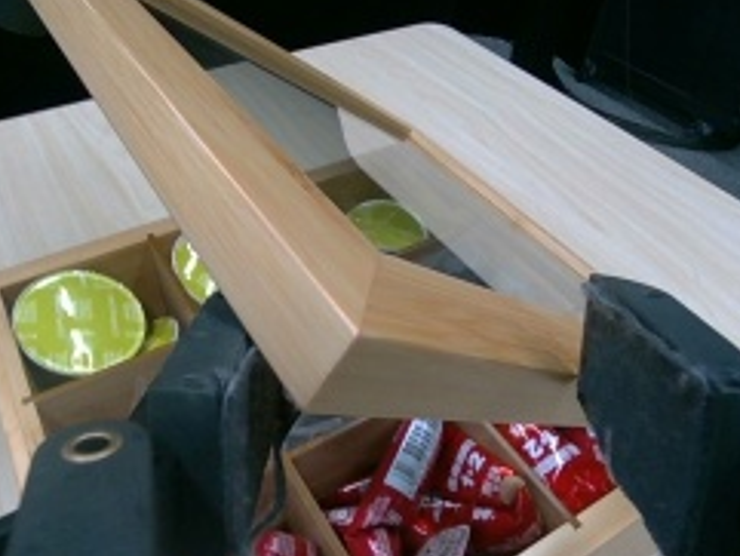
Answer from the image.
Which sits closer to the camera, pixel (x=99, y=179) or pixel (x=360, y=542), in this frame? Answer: Pixel (x=360, y=542) is closest.
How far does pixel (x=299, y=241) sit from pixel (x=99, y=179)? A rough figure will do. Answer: Close to 44 cm.
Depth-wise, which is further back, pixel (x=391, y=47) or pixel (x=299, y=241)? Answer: Pixel (x=391, y=47) is further.
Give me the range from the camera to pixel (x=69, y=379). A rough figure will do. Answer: The camera is 27 cm from pixel (x=69, y=379).
